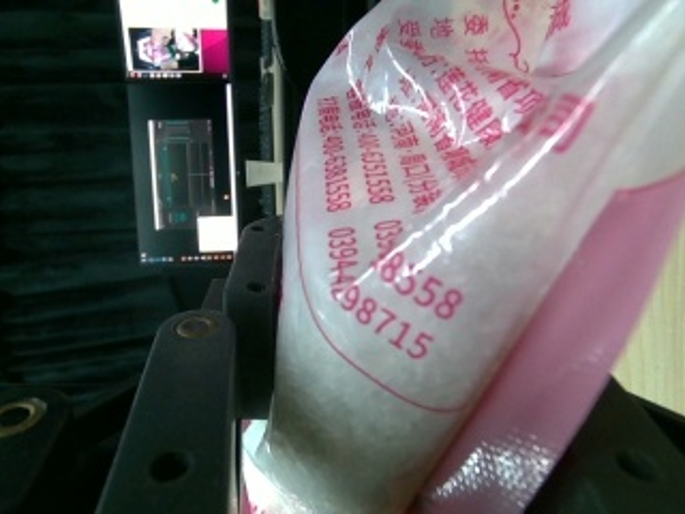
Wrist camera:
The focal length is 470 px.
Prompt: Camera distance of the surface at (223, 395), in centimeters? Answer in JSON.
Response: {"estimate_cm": 6.4}

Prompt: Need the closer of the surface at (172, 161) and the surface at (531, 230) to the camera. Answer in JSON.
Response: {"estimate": "surface at (531, 230)"}

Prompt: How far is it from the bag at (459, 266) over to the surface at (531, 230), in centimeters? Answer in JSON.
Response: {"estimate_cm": 1.0}

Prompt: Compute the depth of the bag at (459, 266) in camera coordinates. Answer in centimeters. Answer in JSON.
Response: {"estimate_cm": 6.2}

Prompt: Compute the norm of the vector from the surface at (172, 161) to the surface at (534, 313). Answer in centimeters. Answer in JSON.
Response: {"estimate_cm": 207.1}

